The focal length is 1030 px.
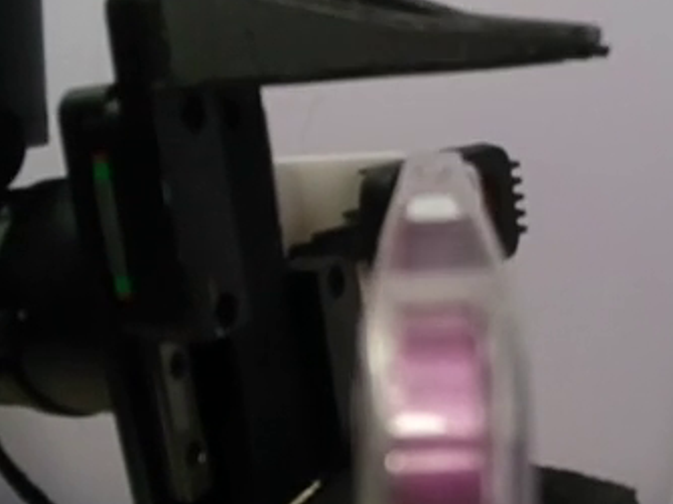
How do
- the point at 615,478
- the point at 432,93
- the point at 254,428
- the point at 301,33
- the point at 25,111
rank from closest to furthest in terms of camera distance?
the point at 301,33, the point at 254,428, the point at 25,111, the point at 432,93, the point at 615,478

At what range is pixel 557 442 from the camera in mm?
809

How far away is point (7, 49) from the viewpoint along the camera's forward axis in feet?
0.833

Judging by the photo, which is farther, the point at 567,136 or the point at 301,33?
the point at 567,136

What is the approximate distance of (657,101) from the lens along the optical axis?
0.774 meters

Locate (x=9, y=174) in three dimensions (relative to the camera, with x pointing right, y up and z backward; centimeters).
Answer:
(-8.1, 1.9, -25.2)

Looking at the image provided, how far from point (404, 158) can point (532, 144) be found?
47.0cm

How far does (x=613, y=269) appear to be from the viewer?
79.3cm

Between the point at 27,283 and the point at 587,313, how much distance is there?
62.9 cm

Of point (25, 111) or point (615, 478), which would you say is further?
point (615, 478)

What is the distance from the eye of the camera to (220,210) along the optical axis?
20.3cm

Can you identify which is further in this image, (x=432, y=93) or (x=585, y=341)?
(x=585, y=341)

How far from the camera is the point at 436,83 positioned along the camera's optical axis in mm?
711

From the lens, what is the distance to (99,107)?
0.194m

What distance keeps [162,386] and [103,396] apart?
0.080ft

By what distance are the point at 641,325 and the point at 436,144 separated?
0.797 feet

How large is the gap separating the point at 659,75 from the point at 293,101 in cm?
29.6

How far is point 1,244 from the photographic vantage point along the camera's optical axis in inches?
9.15

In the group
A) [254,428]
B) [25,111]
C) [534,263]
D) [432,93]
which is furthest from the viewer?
[534,263]

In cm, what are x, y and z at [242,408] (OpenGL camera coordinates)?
(-2.0, -3.3, -22.0)

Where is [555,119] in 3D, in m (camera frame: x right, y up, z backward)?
(0.161, 0.098, -0.747)

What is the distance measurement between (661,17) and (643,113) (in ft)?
0.252

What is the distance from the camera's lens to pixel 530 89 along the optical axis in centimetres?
73.6
